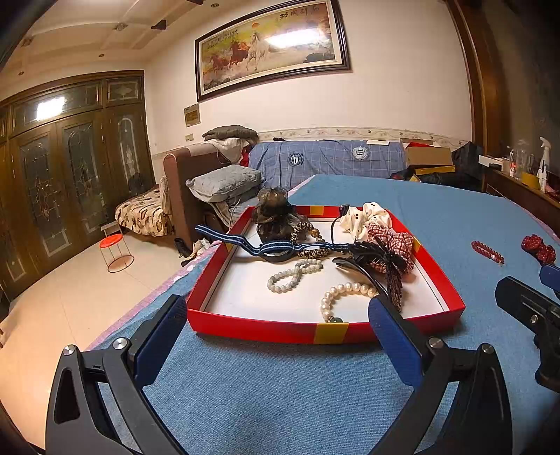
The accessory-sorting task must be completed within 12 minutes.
What's nearer the camera in this picture, pixel x=326, y=192 or pixel x=309, y=154? pixel x=326, y=192
Looking at this photo, what's the depth of the red tray at x=245, y=324 (inches)? Roughly is fine. 6
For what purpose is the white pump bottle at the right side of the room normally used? Dispensing liquid.
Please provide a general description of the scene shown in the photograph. The photograph shows a furnished room with dark wooden doors on the left and a framed picture of horses on the far wall. In the foreground, a shallow container with a red and yellow rim holds hair accessories and strings of beads on a blue surface. Black gripper parts are visible along the lower and right edges.
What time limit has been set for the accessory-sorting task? 12 minutes.
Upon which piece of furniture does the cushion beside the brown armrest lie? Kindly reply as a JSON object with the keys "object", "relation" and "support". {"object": "cushion", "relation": "on", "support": "sofa"}
the striped blue headband at x=228, y=240 further than 5.9 inches from cam yes
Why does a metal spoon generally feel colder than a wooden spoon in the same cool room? Metal conducts heat away from the hand more quickly than wood does.
In terms of depth, which comes first from the camera: the red plaid scrunchie at x=392, y=242 or pixel x=183, y=135? red plaid scrunchie at x=392, y=242
